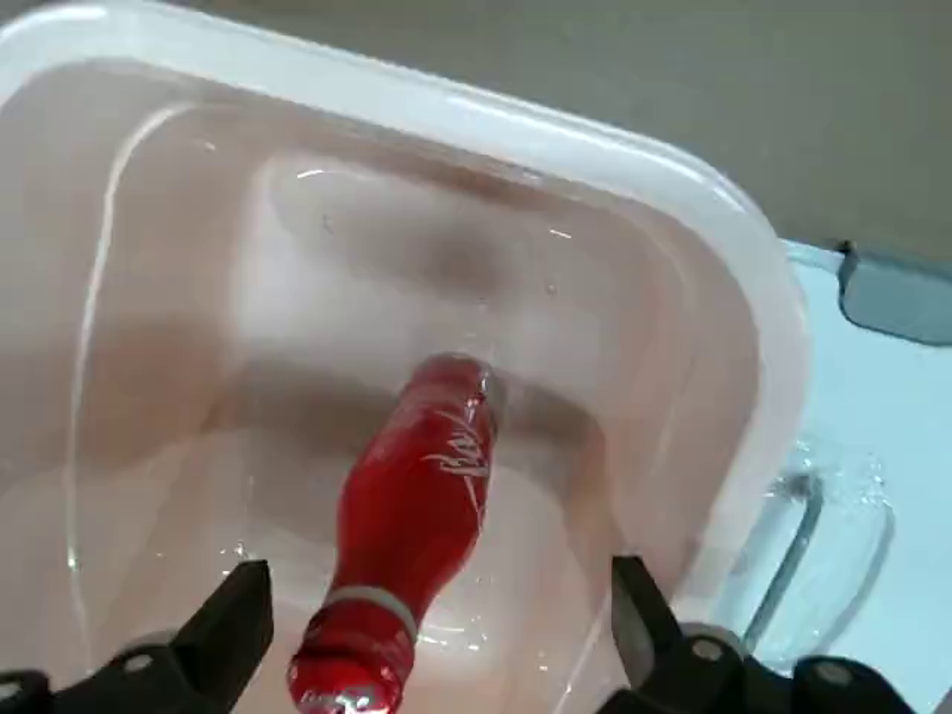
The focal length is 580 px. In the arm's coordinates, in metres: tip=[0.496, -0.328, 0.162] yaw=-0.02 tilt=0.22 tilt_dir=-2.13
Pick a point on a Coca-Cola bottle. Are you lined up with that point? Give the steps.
Coca-Cola bottle: at (412, 491)
Spot straight below the gripper: (472, 463)
Gap right in the image ≈ -0.017 m
Gap up in the image ≈ 0.001 m
Image right, in the arm's axes = (cos(yaw), sin(yaw)) = (cos(-0.02), sin(-0.02)) = (1.000, -0.020)
Image up, in the arm's axes = (-sin(yaw), cos(yaw)) = (0.020, 1.000)
Move = gap right × image right + gap up × image up = -0.017 × (1.000, -0.020) + 0.001 × (0.020, 1.000) = (-0.017, 0.001) m
New position = tip + move = (0.496, -0.328) + (-0.017, 0.001) = (0.479, -0.327) m
Distance to move = √((-0.017)² + 0.001²) = 0.017 m
Lined up (within 0.02 m)? 0.017 < 0.02, so yes
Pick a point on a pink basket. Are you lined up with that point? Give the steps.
Pink basket: at (446, 98)
Spot straight below the gripper: (472, 463)
Gap right in the image ≈ 0.001 m
Gap up in the image ≈ 0.116 m
Image right, in the arm's axes = (cos(yaw), sin(yaw)) = (cos(-0.02), sin(-0.02)) = (1.000, -0.020)
Image up, in the arm's axes = (-sin(yaw), cos(yaw)) = (0.020, 1.000)
Move = gap right × image right + gap up × image up = 0.001 × (1.000, -0.020) + 0.116 × (0.020, 1.000) = (0.003, 0.116) m
New position = tip + move = (0.496, -0.328) + (0.003, 0.116) = (0.499, -0.212) m
Distance to move = √(0.003² + 0.116²) = 0.116 m
Lined up (within 0.02 m)? 0.116 ≥ 0.02, so no
